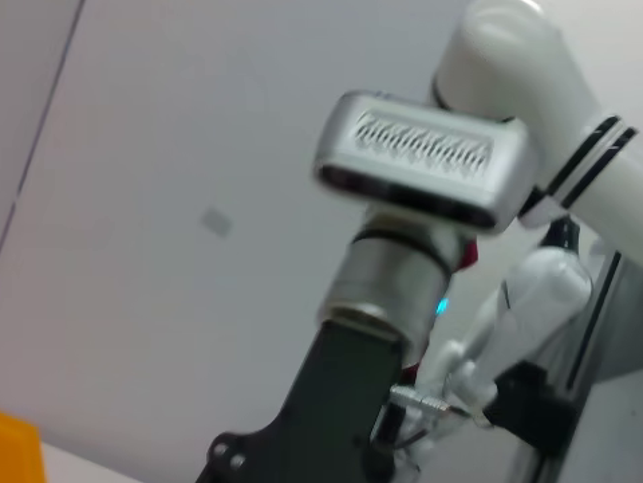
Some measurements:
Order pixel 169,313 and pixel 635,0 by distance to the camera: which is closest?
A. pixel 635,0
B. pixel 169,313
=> B.
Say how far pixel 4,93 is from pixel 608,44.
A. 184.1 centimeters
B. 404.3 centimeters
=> A.
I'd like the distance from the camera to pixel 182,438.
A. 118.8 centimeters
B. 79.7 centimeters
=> B.
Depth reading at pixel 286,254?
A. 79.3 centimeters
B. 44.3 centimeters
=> A.
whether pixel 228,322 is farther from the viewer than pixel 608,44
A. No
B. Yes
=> A.
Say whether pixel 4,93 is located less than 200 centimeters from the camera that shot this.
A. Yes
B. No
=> A.
